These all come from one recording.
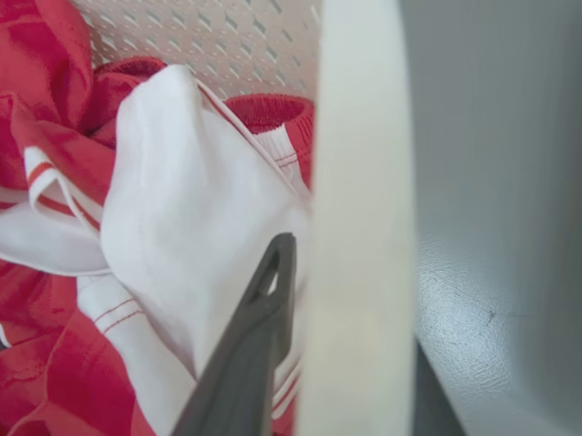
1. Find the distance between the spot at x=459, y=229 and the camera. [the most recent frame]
about 398 mm
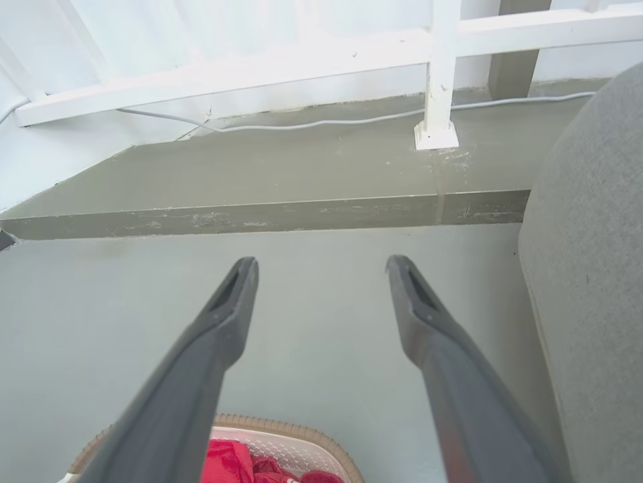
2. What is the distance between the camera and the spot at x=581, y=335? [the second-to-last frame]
about 361 mm
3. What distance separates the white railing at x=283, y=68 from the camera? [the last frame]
about 529 mm
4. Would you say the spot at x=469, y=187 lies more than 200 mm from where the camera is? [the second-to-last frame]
yes
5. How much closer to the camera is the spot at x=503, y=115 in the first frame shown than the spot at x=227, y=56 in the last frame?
365 mm
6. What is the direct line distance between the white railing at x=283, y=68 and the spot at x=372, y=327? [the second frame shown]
about 433 mm
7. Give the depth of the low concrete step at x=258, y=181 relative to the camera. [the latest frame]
about 634 mm
